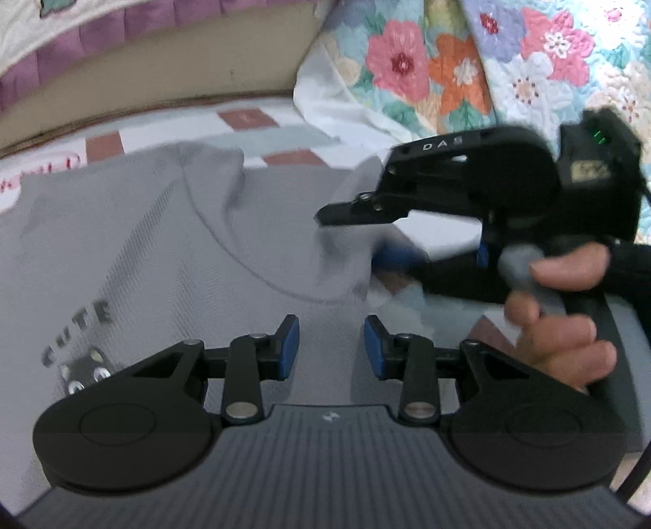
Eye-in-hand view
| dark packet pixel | dark packet not visible |
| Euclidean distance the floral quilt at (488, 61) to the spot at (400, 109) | 19.2 cm |
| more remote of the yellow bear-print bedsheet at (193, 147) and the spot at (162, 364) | not in frame |
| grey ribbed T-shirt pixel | (134, 252) |
